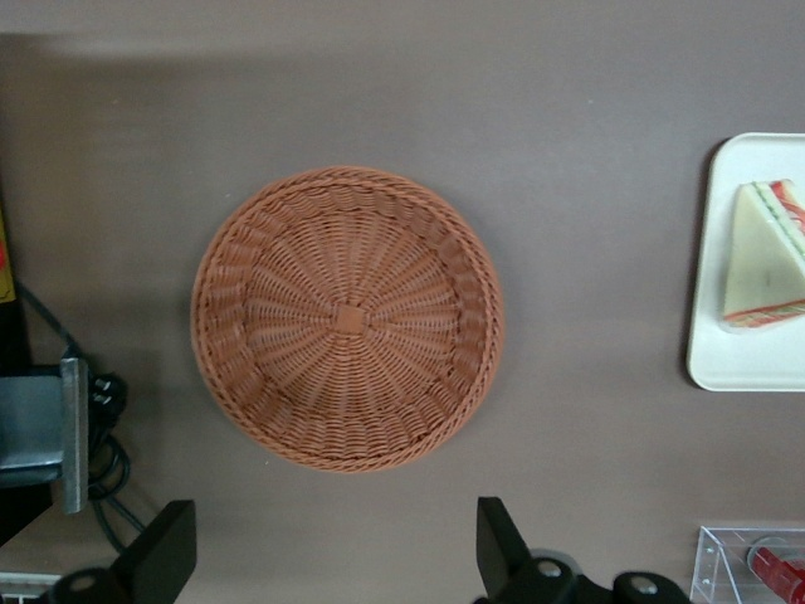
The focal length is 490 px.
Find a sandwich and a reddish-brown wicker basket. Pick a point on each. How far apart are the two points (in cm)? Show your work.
Sandwich: pixel (765, 259), depth ≈ 48.6 cm
Reddish-brown wicker basket: pixel (346, 317), depth ≈ 49.7 cm
Gap in the image plane ≈ 42.5 cm
Depth gap = 49.7 − 48.6 = 1.1 cm
Total distance = √(gap in the image plane² + depth gap²) = √(42.5² + 1.1²) = 42.5 cm
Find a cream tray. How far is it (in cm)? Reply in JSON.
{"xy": [712, 315], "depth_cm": 51.0}
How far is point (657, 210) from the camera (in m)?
0.496
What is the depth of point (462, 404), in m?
0.473
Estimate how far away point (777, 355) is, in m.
0.521
